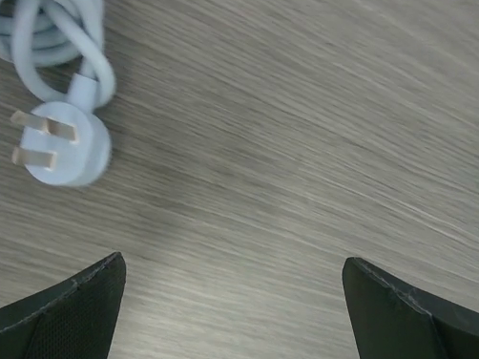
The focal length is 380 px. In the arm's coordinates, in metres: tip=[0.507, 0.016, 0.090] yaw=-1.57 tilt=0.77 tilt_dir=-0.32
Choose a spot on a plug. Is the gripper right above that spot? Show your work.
Plug: pixel (64, 150)
Where the gripper would land: (204, 232)
Error right in the picture ~ -0.065 m
Error up in the picture ~ 0.044 m
Picture right, in the arm's axes = (cos(yaw), sin(yaw)) = (cos(-1.57), sin(-1.57)) = (0.001, -1.000)
Picture up, in the arm's axes = (-sin(yaw), cos(yaw)) = (1.000, 0.001)
Move = error right * picture right + error up * picture up = -0.065 * (0.001, -1.000) + 0.044 * (1.000, 0.001) = (0.044, 0.065) m
New position = tip + move = (0.507, 0.016) + (0.044, 0.065) = (0.551, 0.081) m
Distance to move = sqrt(0.044**2 + 0.065**2) = 0.078 m
Lined up (within 0.02 m)? 0.078 >= 0.02, so no
